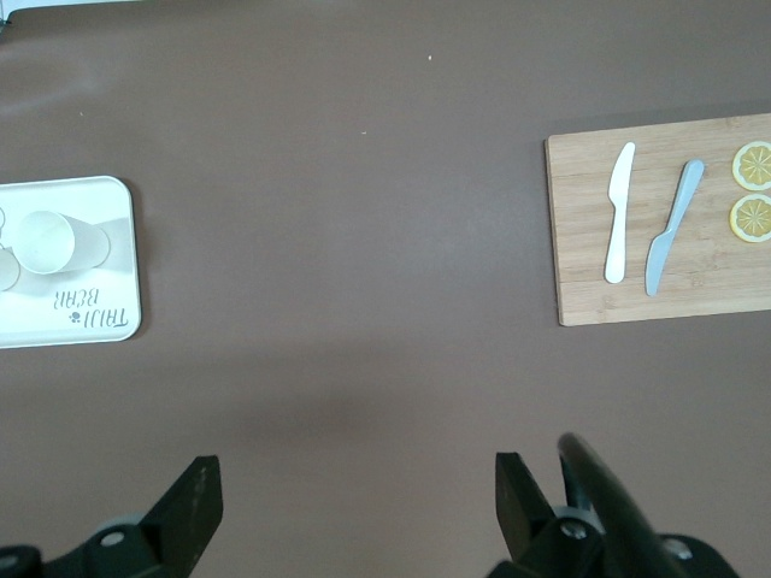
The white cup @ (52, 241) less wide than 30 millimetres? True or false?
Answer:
false
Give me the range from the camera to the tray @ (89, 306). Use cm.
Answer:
Maybe 62.9 centimetres.
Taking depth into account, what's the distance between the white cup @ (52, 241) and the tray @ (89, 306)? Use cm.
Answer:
Just about 10.4 centimetres.
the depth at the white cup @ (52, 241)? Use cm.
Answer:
I'd say 56.4 centimetres.
